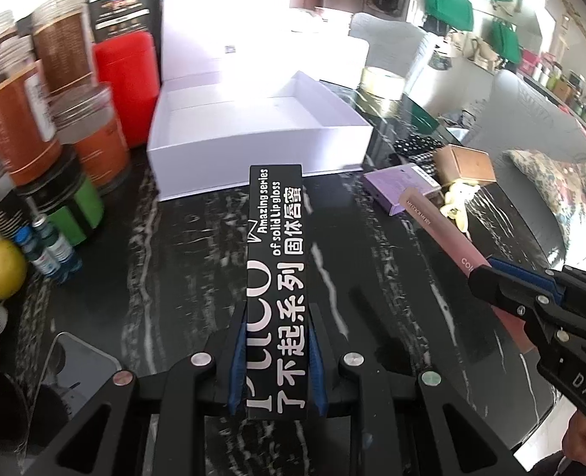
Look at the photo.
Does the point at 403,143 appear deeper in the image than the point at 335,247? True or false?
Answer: true
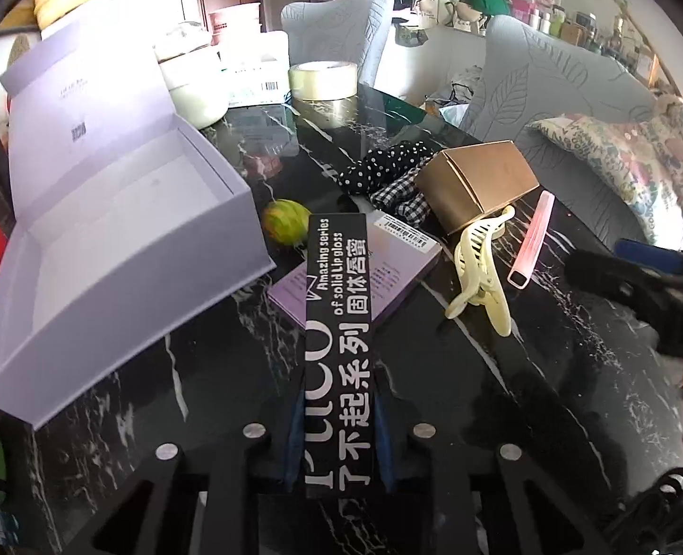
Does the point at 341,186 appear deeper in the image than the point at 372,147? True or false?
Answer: false
